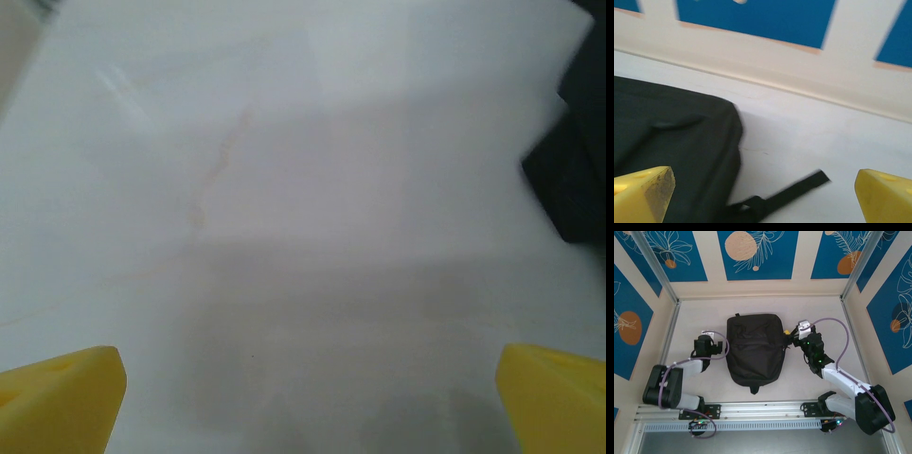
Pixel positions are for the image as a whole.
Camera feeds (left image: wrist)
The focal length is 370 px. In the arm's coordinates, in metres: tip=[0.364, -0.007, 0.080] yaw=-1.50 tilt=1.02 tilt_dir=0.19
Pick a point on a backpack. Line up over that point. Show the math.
Backpack: at (577, 170)
Going straight down, the gripper lands at: (340, 390)
Error right in the picture: about 0.099 m
Error up in the picture: about 0.073 m
Picture right, in the arm's axes = (cos(yaw), sin(yaw)) = (cos(-1.50), sin(-1.50)) = (0.071, -0.997)
Picture up, in the arm's axes = (-sin(yaw), cos(yaw)) = (0.997, 0.071)
Move = error right * picture right + error up * picture up = 0.099 * (0.071, -0.997) + 0.073 * (0.997, 0.071) = (0.080, -0.094) m
New position = tip + move = (0.364, -0.007) + (0.080, -0.094) = (0.444, -0.101) m
Length of the move = sqrt(0.080^2 + (-0.094)^2) = 0.123 m
Already lined up (within 0.02 m)? 0.123 >= 0.02, so no
